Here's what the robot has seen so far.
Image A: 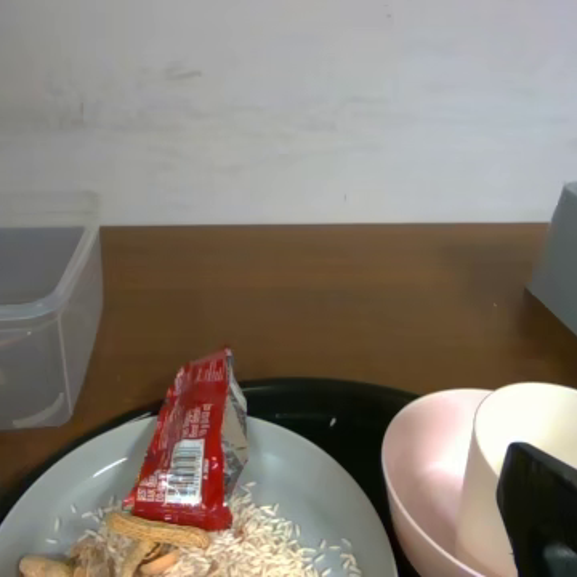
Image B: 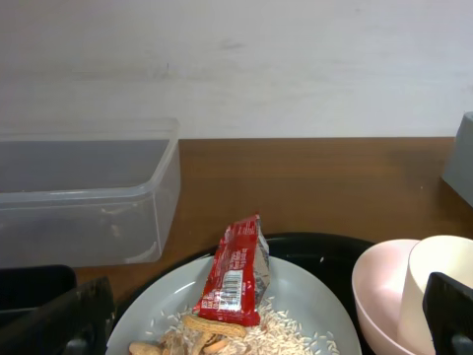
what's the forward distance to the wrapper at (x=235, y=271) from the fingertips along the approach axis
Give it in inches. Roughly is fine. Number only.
5

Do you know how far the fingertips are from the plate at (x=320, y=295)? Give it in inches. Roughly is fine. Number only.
8

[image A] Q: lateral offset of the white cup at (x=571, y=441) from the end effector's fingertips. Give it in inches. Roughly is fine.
6 right

